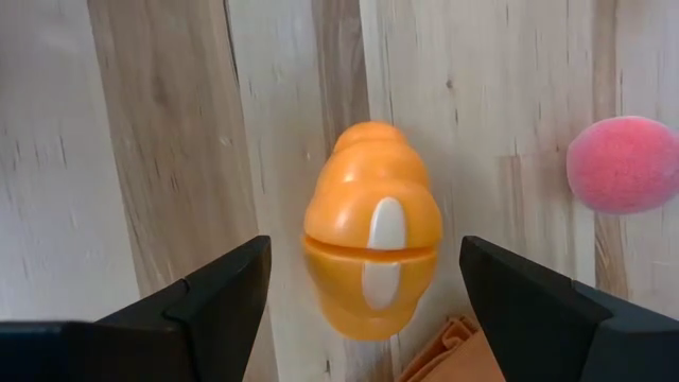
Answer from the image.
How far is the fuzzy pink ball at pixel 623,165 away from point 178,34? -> 15.3 centimeters.
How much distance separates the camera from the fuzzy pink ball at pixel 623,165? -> 11.1 centimeters.
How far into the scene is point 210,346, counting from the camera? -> 6.6 centimeters.
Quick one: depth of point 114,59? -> 11.2 centimeters.
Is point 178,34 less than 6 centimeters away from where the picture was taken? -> No.
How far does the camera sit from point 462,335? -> 12.6 centimeters.
